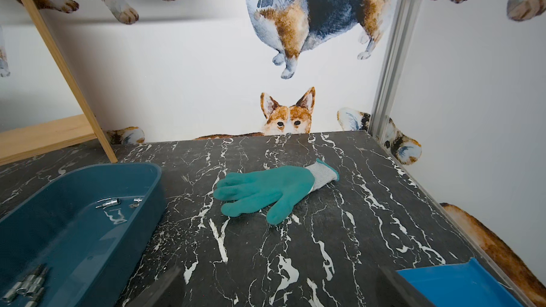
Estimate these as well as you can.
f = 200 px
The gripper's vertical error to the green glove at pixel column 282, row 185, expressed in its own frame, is 4 inches down.
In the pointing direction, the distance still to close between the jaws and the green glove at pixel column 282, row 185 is 10 inches.
